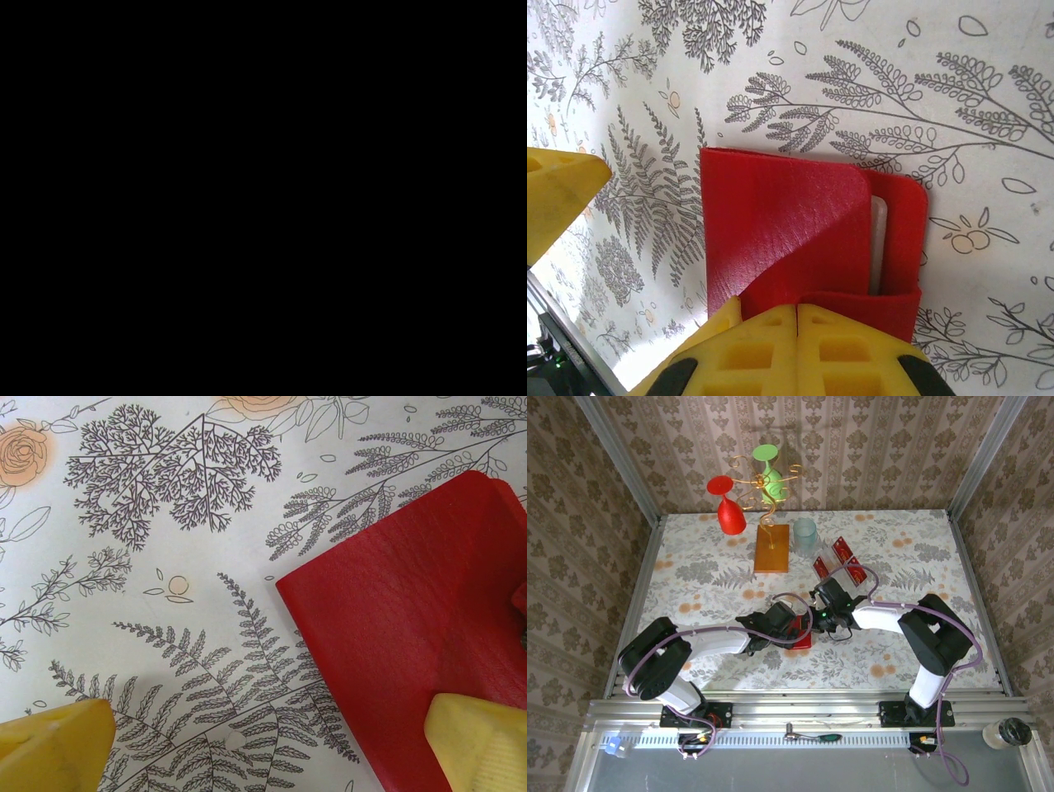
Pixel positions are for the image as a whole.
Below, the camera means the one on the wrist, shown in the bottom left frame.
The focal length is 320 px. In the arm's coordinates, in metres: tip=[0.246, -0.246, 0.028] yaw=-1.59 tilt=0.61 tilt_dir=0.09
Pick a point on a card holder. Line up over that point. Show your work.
Card holder: at (412, 619)
Going straight down, the gripper lands at: (275, 702)
Error right in the image ~ 0.042 m
Error up in the image ~ 0.027 m
Image right, in the arm's axes = (cos(yaw), sin(yaw)) = (cos(-1.59), sin(-1.59)) = (-0.019, -1.000)
Image up, in the arm's axes = (-sin(yaw), cos(yaw)) = (1.000, -0.019)
Move = error right * image right + error up * image up = 0.042 * (-0.019, -1.000) + 0.027 * (1.000, -0.019) = (0.026, -0.043) m
Target = tip + move = (0.246, -0.246) + (0.026, -0.043) = (0.272, -0.289) m
Length of the move = sqrt(0.026**2 + (-0.043)**2) = 0.050 m
Lined up to begin with (within 0.02 m)? 0.050 >= 0.02, so no
